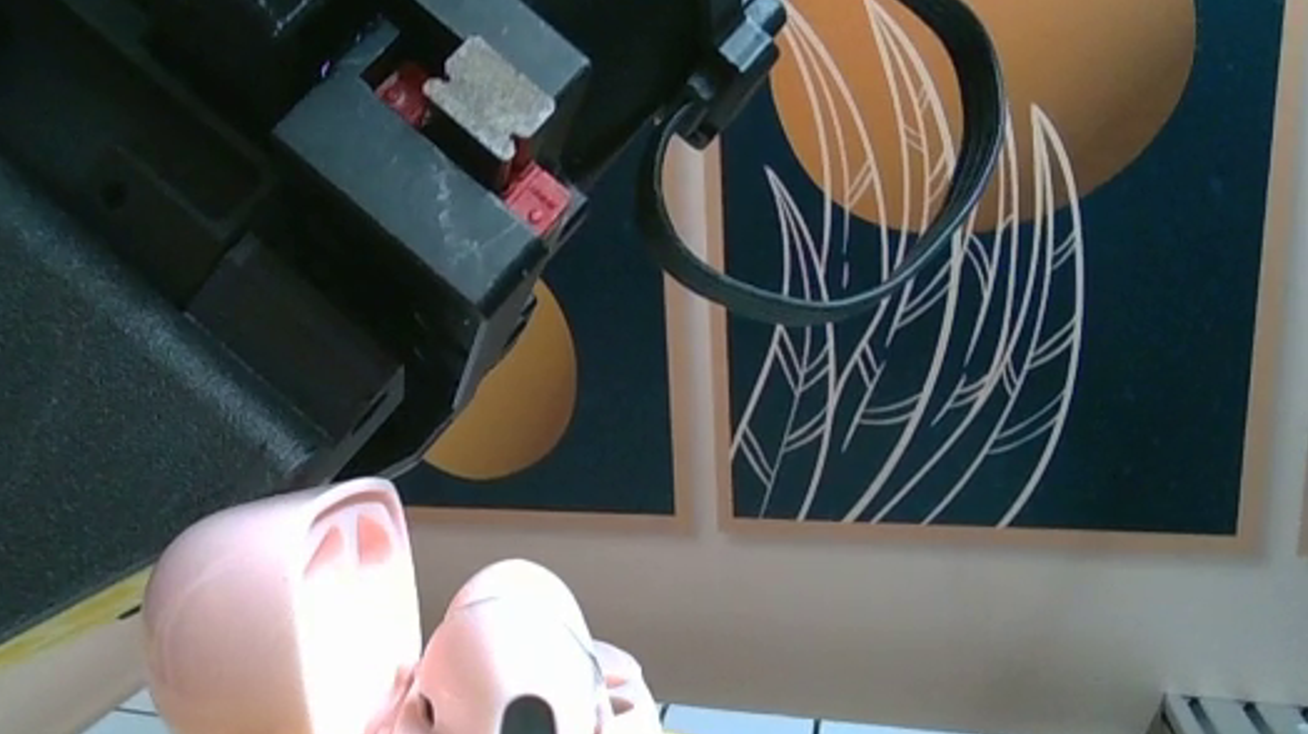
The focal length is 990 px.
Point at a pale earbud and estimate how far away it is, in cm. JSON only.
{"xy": [510, 692], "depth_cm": 6.0}
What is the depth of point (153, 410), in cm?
8.8
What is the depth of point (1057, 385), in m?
0.618
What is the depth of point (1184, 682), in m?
0.631
